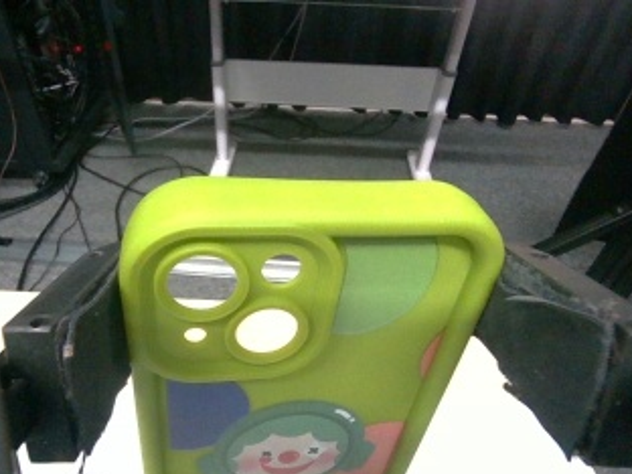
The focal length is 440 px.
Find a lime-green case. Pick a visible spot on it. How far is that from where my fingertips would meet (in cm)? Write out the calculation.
Where the fingertips would meet: pixel (299, 267), depth ≈ 11.2 cm
Lime-green case: pixel (290, 377), depth ≈ 9.2 cm
Forward = object depth - fingertip depth = 9.2 - 11.2 = -2.0 cm
Right of the fingertips ≈ -0.3 cm
Down from the fingertips ≈ 2.2 cm
Distance = √(forward² + right² + down²) = √((-2.0)² + (-0.3)² + 2.2²) = 3.0 cm
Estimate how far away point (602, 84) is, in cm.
186.7
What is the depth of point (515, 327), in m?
0.081
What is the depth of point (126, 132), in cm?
151.4
